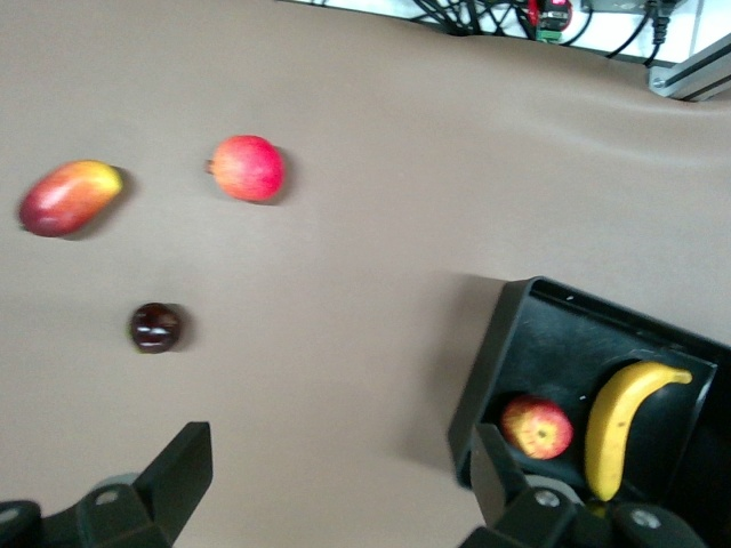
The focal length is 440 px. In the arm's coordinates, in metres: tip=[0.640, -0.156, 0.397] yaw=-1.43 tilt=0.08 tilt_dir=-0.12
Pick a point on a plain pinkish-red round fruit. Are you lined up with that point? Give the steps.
Plain pinkish-red round fruit: at (247, 166)
Where the gripper would land: (355, 324)
Gap right in the picture ≈ -0.113 m
Gap up in the picture ≈ 0.183 m
Picture right, in the arm's axes = (cos(yaw), sin(yaw)) = (cos(-1.43), sin(-1.43)) = (0.140, -0.990)
Picture up, in the arm's axes = (-sin(yaw), cos(yaw)) = (0.990, 0.140)
Move = gap right · picture right + gap up · picture up = -0.113 · (0.140, -0.990) + 0.183 · (0.990, 0.140) = (0.165, 0.137) m
Goal = tip + move = (0.640, -0.156) + (0.165, 0.137) = (0.805, -0.019) m
Distance to move = √(0.165² + 0.137²) = 0.214 m
Lined up (within 0.02 m)? 0.214 ≥ 0.02, so no
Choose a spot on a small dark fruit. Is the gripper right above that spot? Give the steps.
Small dark fruit: at (155, 324)
Where the gripper would land: (355, 324)
Gap right in the picture ≈ -0.230 m
Gap up in the picture ≈ 0.008 m
Picture right, in the arm's axes = (cos(yaw), sin(yaw)) = (cos(-1.43), sin(-1.43)) = (0.140, -0.990)
Picture up, in the arm's axes = (-sin(yaw), cos(yaw)) = (0.990, 0.140)
Move = gap right · picture right + gap up · picture up = -0.230 · (0.140, -0.990) + 0.008 · (0.990, 0.140) = (-0.024, 0.229) m
Goal = tip + move = (0.640, -0.156) + (-0.024, 0.229) = (0.616, 0.073) m
Distance to move = √((-0.024)² + 0.229²) = 0.230 m
Lined up (within 0.02 m)? 0.230 ≥ 0.02, so no
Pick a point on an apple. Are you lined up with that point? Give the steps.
Apple: at (533, 425)
Where the gripper would land: (355, 324)
Gap right in the picture ≈ 0.204 m
Gap up in the picture ≈ -0.114 m
Picture right, in the arm's axes = (cos(yaw), sin(yaw)) = (cos(-1.43), sin(-1.43)) = (0.140, -0.990)
Picture up, in the arm's axes = (-sin(yaw), cos(yaw)) = (0.990, 0.140)
Move = gap right · picture right + gap up · picture up = 0.204 · (0.140, -0.990) + (-0.114) · (0.990, 0.140) = (-0.084, -0.218) m
Goal = tip + move = (0.640, -0.156) + (-0.084, -0.218) = (0.556, -0.374) m
Distance to move = √((-0.084)² + (-0.218)²) = 0.234 m
Lined up (within 0.02 m)? 0.234 ≥ 0.02, so no
